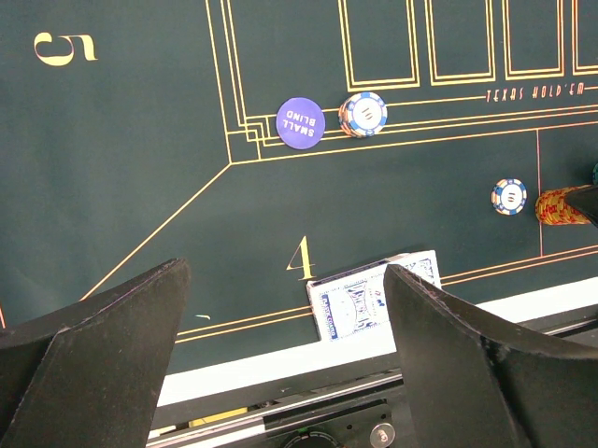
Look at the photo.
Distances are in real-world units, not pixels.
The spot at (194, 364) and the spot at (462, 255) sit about 12.0 inches from each other.
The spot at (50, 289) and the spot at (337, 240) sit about 10.4 inches from each other.
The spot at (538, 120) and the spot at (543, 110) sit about 0.5 inches from each other.
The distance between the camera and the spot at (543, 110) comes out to 16.2 inches.
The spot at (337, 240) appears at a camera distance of 14.6 inches.
